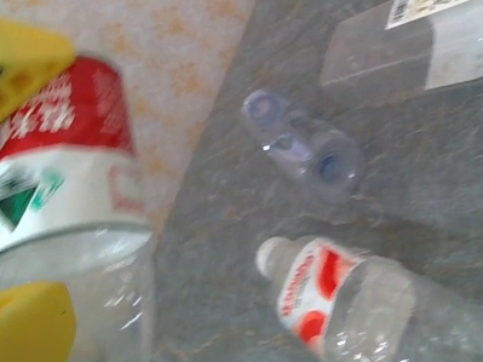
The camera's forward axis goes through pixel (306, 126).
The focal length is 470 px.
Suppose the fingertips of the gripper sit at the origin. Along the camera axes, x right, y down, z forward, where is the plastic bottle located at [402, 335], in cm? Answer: (4.5, 6.3, 12.9)
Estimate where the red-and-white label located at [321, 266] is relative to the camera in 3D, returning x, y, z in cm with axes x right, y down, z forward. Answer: (0.9, 8.0, 27.0)
